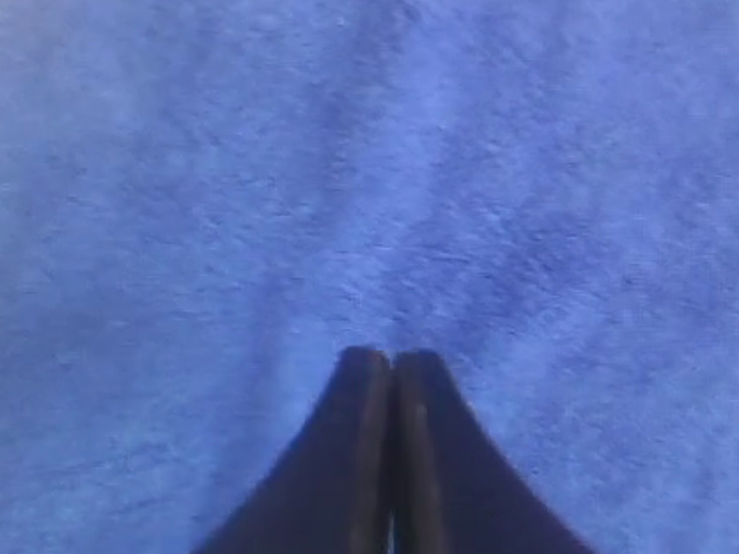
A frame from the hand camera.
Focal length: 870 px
[request] What's the distance from my viewpoint to point (466, 510)? I need it in cm. Roughly is fine. Format: JSON
[reply] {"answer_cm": 8}
[request] Distance of point (713, 140) from the lens? I need it in cm. Roughly is fine. Format: JSON
[reply] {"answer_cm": 15}
[request] What's the spatial distance between point (2, 149) and point (713, 140)? I need it in cm. Roughly is fine. Format: JSON
[reply] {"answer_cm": 12}
[request] What is the distance between the camera and point (309, 360)? I need it in cm. Roughly is fine. Format: JSON
[reply] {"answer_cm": 15}
[request] What distance separates point (201, 108) from the camera? I need it in cm. Roughly is fine. Format: JSON
[reply] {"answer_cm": 14}
